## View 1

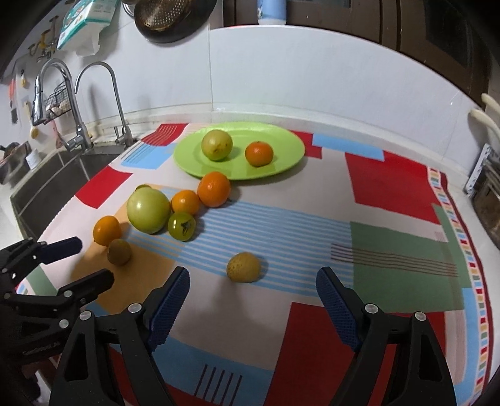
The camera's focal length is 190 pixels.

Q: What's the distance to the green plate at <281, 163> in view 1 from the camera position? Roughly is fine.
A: I'd say 27 centimetres.
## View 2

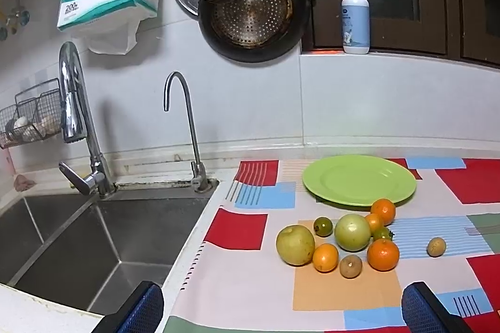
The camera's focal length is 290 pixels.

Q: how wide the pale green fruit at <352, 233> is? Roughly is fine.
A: The pale green fruit at <352, 233>: about 5 centimetres.
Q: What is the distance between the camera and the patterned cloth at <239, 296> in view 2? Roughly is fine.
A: Looks like 32 centimetres.
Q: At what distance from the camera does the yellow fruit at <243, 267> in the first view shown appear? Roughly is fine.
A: That's 15 centimetres.
